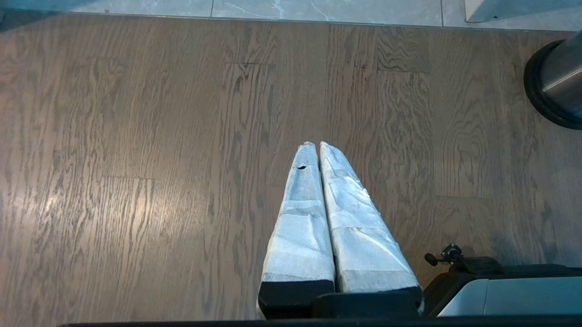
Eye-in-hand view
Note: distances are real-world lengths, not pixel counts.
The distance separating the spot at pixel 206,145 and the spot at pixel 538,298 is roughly 677 millimeters.
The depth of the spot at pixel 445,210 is 681 millimeters.
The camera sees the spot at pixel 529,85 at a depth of 724 millimeters.
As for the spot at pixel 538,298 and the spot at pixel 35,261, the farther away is the spot at pixel 35,261.
